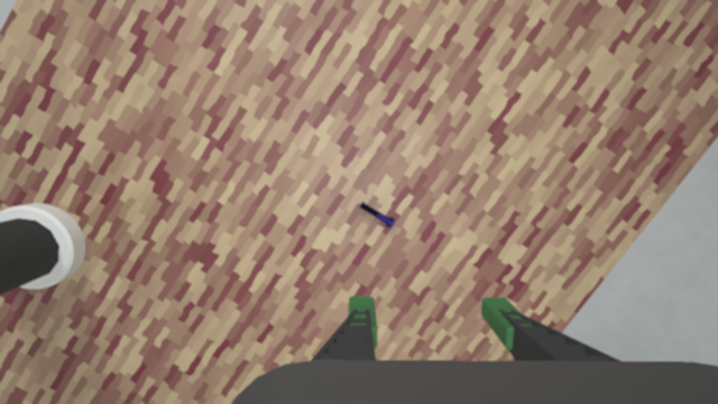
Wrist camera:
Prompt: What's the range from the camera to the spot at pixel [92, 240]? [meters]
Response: 0.382 meters.

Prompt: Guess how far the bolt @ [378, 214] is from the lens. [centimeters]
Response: 38.2 centimeters.

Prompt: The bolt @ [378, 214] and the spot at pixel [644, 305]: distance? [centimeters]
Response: 147.2 centimeters.

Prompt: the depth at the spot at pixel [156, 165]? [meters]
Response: 0.373 meters.

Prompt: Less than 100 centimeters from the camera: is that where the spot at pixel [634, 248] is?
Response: No.

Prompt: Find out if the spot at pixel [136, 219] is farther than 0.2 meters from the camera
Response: Yes.

